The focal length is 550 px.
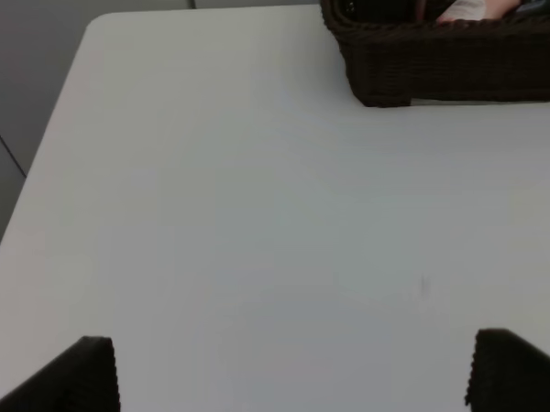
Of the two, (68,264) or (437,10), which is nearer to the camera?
(68,264)

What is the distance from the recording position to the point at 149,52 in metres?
0.62

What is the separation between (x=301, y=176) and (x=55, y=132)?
0.814 feet

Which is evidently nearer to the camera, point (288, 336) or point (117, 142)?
point (288, 336)

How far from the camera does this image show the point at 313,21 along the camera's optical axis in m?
0.64

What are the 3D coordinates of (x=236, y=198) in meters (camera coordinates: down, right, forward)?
(-0.007, -0.034, 0.489)

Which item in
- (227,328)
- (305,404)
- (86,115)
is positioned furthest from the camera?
(86,115)

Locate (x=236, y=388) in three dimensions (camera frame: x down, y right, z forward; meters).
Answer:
(0.127, -0.027, 0.384)

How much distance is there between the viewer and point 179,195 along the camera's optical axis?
19.43 inches

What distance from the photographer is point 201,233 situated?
0.47 metres

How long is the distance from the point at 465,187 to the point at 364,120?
118 mm

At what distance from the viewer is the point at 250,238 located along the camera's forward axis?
1.513 ft

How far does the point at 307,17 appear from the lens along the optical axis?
64.8cm

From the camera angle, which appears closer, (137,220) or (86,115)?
(137,220)

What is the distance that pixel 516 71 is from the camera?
499mm

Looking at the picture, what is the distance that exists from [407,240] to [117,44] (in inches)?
15.72

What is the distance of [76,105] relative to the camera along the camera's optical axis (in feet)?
1.89

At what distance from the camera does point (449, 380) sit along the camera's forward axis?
380mm

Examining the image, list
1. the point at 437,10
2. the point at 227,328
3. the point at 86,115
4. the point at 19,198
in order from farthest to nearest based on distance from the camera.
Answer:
the point at 437,10 → the point at 86,115 → the point at 19,198 → the point at 227,328

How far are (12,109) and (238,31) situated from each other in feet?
1.41

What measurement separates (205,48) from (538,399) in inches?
22.86

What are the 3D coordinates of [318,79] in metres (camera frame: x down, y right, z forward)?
(-0.132, 0.045, 0.581)

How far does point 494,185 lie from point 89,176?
0.36m
